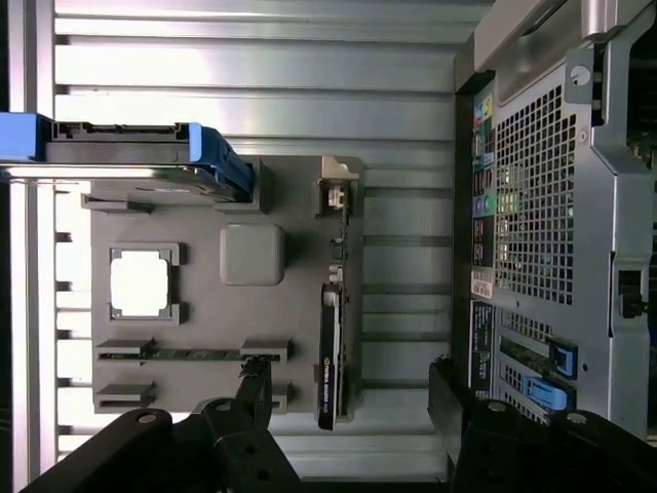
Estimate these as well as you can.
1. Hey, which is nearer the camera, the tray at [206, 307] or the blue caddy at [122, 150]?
blue caddy
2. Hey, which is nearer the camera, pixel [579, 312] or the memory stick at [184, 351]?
pixel [579, 312]
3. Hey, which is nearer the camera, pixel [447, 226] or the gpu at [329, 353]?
gpu at [329, 353]
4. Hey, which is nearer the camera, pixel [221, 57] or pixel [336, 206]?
pixel [336, 206]
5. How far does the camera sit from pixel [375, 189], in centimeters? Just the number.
33.1
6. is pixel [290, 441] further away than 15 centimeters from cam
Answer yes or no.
Yes
